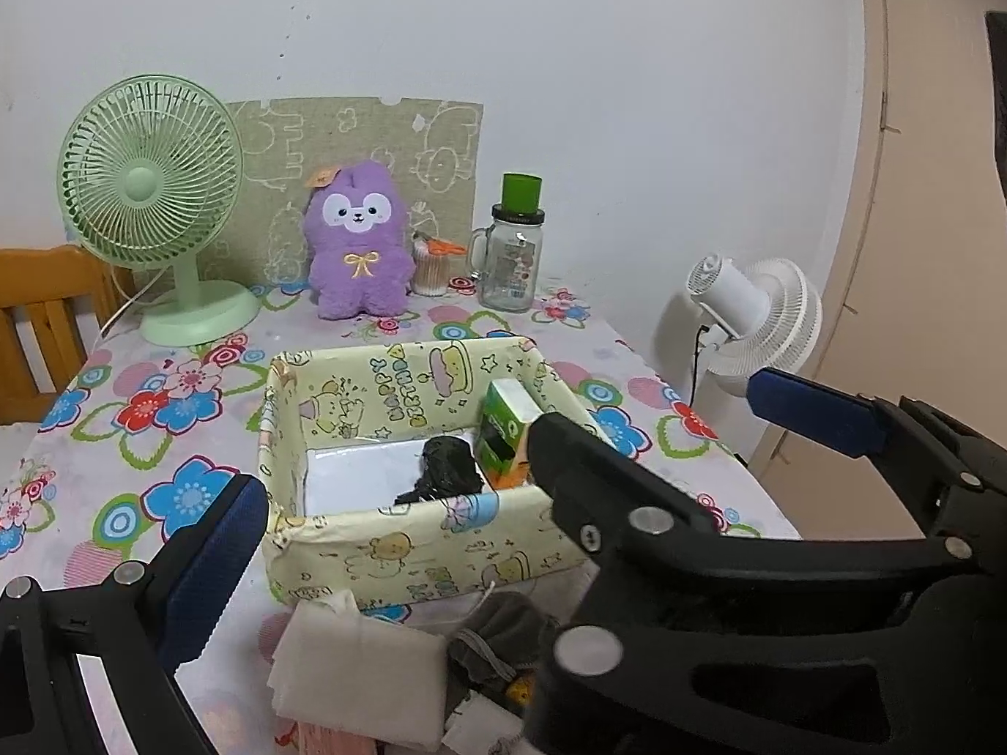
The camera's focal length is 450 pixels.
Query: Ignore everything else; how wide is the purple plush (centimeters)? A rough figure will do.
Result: Approx. 14 centimetres
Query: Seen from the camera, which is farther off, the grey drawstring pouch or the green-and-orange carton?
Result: The green-and-orange carton
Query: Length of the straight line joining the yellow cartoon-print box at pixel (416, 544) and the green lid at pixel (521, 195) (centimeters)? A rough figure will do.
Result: Approx. 47 centimetres
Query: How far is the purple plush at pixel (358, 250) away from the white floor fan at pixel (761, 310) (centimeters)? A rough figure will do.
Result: Approx. 70 centimetres
